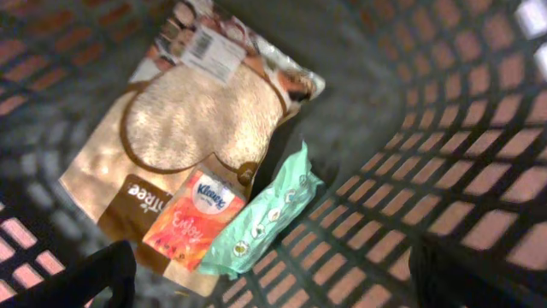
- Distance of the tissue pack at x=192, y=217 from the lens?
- 21.8 centimeters
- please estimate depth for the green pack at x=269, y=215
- 22.3 centimeters
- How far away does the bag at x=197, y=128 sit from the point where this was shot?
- 25.1 centimeters
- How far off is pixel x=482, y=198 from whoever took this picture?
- 16.3 centimeters
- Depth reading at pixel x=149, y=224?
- 24.0 centimeters
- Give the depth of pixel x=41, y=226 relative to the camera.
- 22.8 centimeters
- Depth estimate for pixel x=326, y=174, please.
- 29.4 centimeters
